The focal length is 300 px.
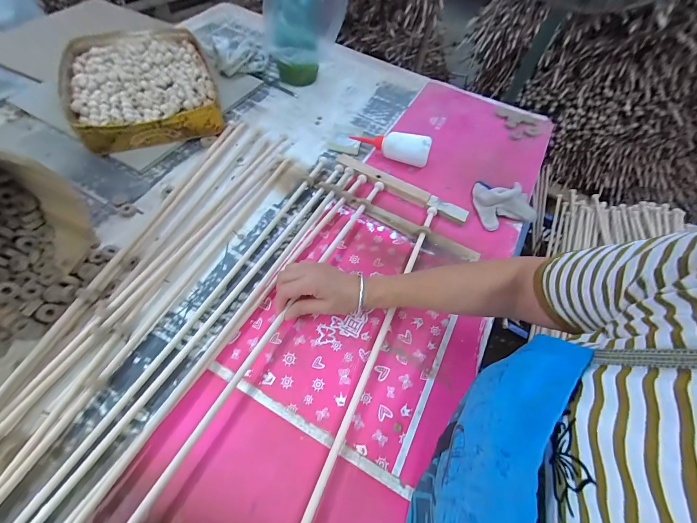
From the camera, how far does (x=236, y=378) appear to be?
0.417m

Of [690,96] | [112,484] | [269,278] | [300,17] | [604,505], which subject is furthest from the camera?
[690,96]

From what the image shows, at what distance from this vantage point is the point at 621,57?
3.419 ft

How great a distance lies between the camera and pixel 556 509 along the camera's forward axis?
0.187 metres

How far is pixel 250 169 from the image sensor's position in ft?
2.080

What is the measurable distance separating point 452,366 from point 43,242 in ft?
2.154

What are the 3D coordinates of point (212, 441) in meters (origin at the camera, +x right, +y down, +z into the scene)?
(-0.170, 0.224, 0.380)

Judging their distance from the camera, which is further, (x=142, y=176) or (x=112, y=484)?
(x=142, y=176)

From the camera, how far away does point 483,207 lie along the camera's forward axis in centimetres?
61.0

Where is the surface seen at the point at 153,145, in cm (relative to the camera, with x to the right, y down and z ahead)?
(-40.4, -24.1, 63.0)

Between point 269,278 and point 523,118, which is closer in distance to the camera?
point 269,278

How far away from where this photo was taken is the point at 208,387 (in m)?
0.409

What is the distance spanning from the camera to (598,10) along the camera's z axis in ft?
3.124

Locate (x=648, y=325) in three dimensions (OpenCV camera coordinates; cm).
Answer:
(21.0, 4.5, 21.3)

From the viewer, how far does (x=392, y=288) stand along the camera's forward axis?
1.449 feet

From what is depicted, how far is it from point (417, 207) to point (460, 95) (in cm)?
42.6

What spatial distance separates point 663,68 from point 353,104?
107.3 cm

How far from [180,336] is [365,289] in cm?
27.7

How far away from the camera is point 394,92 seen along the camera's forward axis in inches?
32.20

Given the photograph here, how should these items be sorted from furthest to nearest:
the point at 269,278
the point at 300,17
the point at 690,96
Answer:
1. the point at 690,96
2. the point at 300,17
3. the point at 269,278

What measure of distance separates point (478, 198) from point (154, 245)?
1.989 ft

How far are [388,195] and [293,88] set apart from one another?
1.396ft

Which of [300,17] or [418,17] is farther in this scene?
[418,17]
